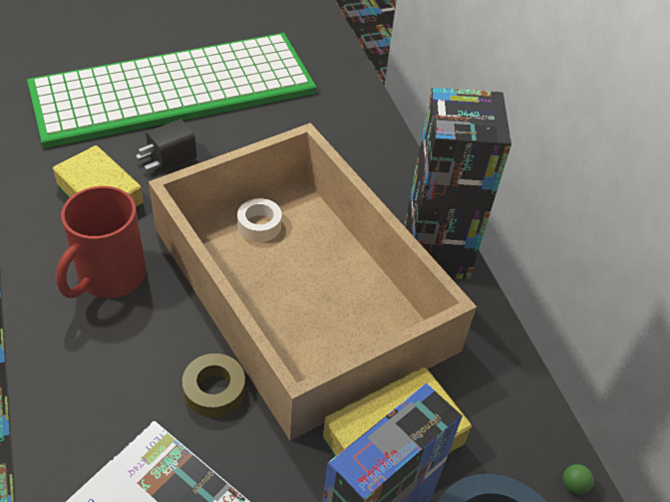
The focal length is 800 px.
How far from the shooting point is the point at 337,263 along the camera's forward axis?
2.862ft

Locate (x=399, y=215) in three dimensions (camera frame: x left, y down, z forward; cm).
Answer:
(-7.4, -4.1, 93.0)

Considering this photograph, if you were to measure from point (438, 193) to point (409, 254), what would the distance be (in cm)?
7.0

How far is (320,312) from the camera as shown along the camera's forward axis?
0.827 metres

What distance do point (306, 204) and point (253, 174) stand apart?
72mm

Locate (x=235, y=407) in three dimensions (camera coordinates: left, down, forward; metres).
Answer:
(0.093, 0.148, 0.748)

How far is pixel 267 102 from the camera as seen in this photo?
3.427 feet

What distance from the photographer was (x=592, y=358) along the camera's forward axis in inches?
46.06

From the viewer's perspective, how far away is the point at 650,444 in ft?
3.531

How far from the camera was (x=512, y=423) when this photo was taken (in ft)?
2.498

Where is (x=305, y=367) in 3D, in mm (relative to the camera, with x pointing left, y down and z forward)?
(29, 114, 782)

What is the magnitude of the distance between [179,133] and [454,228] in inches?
13.68

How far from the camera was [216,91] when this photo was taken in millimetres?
1036

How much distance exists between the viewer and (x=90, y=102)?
1.002 meters

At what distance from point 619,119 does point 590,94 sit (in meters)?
0.065

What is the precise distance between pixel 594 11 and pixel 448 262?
1.318 ft

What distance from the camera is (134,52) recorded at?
1.104m

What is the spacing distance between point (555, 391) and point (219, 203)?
41.1 cm
